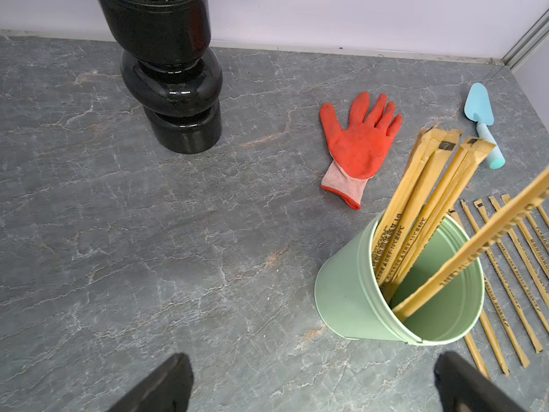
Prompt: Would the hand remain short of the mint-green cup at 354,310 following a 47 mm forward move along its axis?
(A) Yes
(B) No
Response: A

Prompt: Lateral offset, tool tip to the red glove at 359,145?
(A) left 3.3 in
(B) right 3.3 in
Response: B

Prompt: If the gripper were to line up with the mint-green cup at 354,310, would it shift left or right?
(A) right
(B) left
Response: A

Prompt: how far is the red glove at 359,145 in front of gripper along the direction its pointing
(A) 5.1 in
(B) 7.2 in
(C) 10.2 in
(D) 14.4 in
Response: D

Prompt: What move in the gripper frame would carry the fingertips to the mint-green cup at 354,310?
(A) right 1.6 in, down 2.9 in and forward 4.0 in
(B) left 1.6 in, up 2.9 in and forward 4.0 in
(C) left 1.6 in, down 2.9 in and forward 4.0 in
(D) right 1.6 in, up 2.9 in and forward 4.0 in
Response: A

